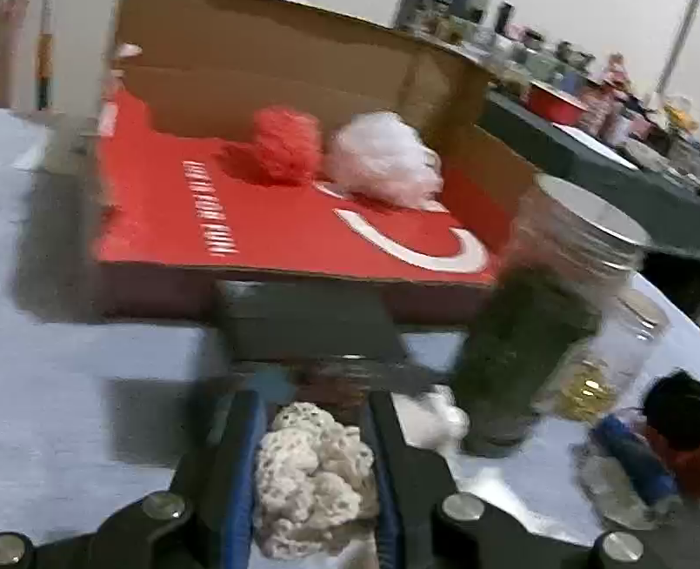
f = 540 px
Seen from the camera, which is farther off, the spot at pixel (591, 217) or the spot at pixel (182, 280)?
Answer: The spot at pixel (182, 280)
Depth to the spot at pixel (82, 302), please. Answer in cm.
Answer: Roughly 23.5 centimetres
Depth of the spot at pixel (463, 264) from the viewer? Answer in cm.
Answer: Roughly 41.0 centimetres
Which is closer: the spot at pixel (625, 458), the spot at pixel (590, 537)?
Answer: The spot at pixel (590, 537)
